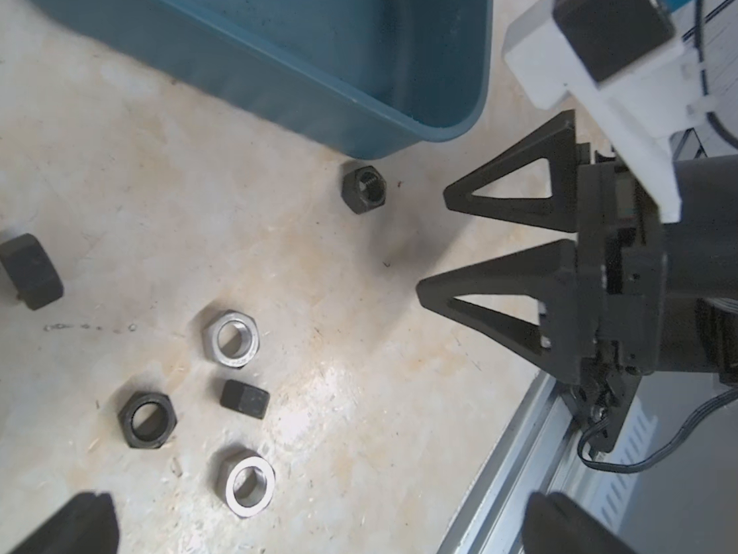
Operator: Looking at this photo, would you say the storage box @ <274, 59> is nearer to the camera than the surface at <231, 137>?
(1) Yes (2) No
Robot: 1
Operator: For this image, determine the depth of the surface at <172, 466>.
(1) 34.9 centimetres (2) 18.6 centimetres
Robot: 2
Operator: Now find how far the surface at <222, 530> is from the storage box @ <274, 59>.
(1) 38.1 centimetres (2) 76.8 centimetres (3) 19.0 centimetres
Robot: 3
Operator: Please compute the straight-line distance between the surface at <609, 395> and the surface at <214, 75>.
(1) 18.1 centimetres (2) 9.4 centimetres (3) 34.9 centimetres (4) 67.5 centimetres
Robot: 3
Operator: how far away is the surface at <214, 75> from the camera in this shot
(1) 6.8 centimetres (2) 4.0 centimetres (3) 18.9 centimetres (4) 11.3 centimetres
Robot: 3
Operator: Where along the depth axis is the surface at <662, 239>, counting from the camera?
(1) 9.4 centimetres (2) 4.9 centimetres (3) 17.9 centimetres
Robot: 3
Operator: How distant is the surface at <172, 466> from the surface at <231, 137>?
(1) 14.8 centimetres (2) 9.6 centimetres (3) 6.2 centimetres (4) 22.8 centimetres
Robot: 1
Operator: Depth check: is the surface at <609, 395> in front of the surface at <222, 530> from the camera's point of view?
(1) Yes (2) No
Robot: 2
